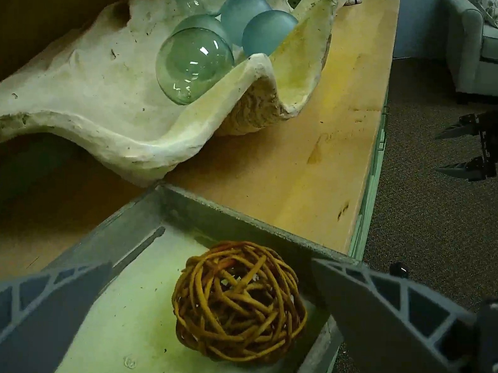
In the real world, how wide is the rattan ball at (239, 309)?
A) 37 cm
B) 17 cm
C) 8 cm
Answer: C) 8 cm
